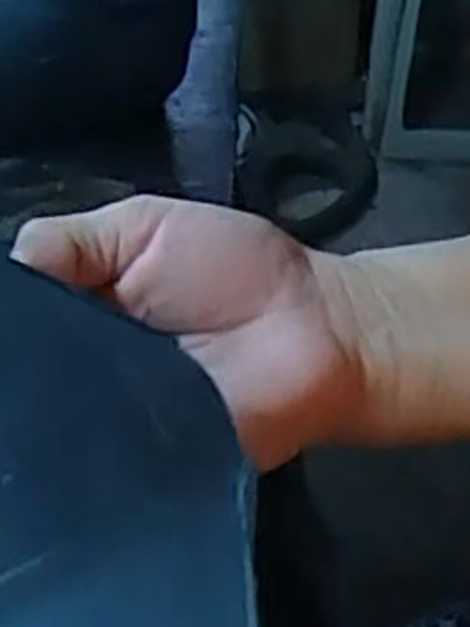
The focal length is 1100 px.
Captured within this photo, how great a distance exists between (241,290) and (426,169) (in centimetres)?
157.8

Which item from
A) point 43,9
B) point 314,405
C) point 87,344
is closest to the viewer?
point 87,344

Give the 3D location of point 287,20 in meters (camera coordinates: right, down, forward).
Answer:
(0.089, -0.502, 1.894)

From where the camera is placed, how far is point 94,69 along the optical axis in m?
0.576

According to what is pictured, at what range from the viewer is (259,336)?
0.299m

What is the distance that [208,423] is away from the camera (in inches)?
8.71

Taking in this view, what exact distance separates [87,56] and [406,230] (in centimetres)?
128.9

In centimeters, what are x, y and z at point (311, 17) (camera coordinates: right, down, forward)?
(12.9, -51.0, 190.3)

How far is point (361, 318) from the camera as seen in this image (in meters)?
0.316

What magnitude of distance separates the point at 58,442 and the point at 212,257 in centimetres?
10.6

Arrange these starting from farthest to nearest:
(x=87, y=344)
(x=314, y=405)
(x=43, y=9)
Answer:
(x=43, y=9)
(x=314, y=405)
(x=87, y=344)

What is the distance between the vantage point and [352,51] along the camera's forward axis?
1.973 meters

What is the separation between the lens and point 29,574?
0.192m

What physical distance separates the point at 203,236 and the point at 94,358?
3.37 inches

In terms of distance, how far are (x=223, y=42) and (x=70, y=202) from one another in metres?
0.185

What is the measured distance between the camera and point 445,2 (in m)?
1.949

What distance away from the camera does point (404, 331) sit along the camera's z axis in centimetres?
31.8

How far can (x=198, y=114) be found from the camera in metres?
0.630

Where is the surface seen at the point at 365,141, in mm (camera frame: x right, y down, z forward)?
(214, -288, 1861)

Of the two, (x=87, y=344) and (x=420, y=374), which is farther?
(x=420, y=374)

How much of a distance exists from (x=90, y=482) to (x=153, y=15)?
1.317 feet

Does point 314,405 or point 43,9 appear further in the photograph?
point 43,9
